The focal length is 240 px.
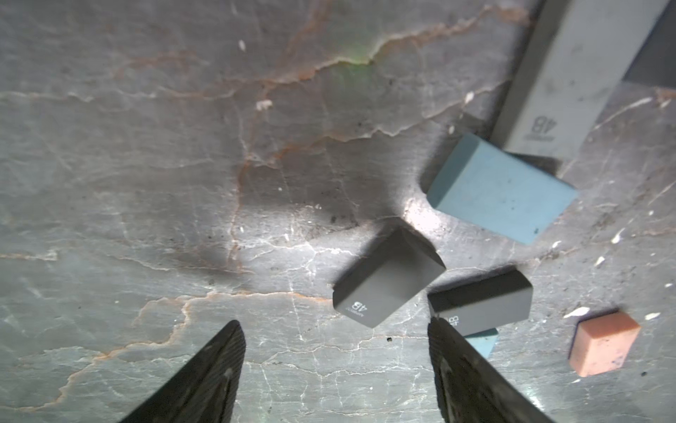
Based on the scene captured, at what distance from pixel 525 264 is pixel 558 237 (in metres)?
0.017

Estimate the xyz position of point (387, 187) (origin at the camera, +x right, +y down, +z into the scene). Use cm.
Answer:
(1.8, -0.5, 8.6)

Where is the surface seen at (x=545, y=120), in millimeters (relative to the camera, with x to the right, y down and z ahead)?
(60, -22, 68)

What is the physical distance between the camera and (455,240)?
100 millimetres

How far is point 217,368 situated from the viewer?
3.00 inches

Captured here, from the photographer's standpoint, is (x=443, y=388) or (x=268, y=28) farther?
(x=443, y=388)

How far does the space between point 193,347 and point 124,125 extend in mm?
108

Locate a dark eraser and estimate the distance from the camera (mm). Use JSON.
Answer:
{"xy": [387, 282], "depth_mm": 96}

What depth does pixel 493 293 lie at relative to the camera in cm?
10.7

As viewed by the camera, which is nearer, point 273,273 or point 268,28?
point 268,28

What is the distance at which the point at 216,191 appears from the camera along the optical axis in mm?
82

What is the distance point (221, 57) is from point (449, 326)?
110 millimetres

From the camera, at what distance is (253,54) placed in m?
0.063

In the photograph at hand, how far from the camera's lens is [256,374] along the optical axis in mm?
141

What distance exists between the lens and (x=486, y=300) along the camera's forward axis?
10.6 centimetres

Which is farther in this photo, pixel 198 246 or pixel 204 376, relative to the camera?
pixel 198 246

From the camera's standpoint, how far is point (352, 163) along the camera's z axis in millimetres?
80

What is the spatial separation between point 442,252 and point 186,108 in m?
0.107
